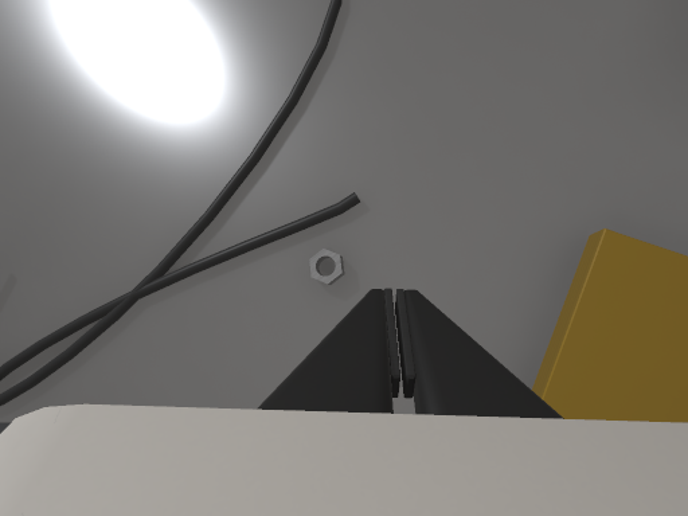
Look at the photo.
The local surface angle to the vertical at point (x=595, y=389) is 90°.
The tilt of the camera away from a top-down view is 12°.
